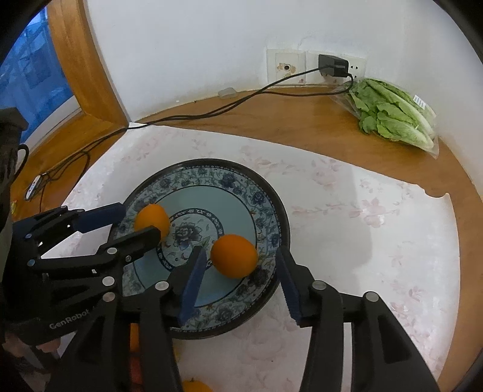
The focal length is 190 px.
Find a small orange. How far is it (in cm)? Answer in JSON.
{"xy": [234, 255], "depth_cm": 12.2}
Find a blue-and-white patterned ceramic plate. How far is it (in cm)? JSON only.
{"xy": [210, 199], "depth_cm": 18.6}
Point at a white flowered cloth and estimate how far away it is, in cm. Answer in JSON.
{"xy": [364, 230], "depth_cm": 15.1}
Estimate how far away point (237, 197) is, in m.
0.181
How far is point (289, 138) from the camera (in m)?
0.247
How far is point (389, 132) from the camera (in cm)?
22.6
